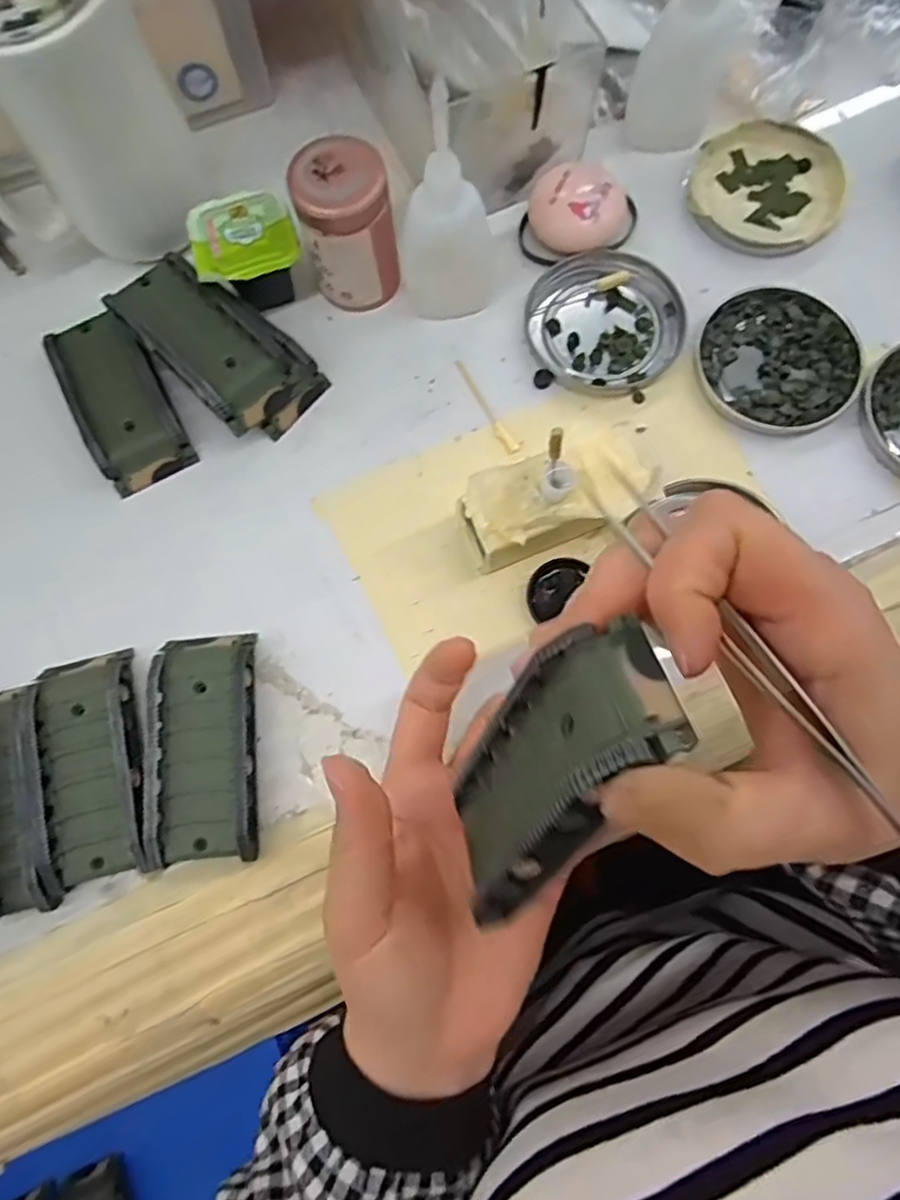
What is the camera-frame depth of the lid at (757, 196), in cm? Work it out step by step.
Edge pixels: (686, 187), (846, 187)
Actual span across the view ≈ 8.6 cm
Apparent span = 846 - 686 = 160 px
Focal length ≈ 660 px
Depth = focal length × actual span / apparent span = 660 × 8.6 / 160 = 35.5 cm
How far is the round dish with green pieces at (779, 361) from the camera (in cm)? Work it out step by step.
Edge pixels: (696, 361), (863, 362)
Actual span across the view ≈ 8.3 cm
Apparent span = √((863 - 696)² + (362 - 361)²) = 167 px
Depth = focal length × actual span / apparent span = 660 × 8.3 / 167 = 32.8 cm
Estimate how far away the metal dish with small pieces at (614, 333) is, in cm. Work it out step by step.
Edge pixels: (523, 324), (686, 324)
Actual span across the view ≈ 8.3 cm
Apparent span = 686 - 523 = 163 px
Depth = focal length × actual span / apparent span = 660 × 8.3 / 163 = 33.6 cm
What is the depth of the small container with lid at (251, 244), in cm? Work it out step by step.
Edge pixels: (262, 191), (262, 311)
Actual span across the view ≈ 6.1 cm
Apparent span = 311 - 191 = 120 px
Depth = focal length × actual span / apparent span = 660 × 6.1 / 120 = 33.5 cm
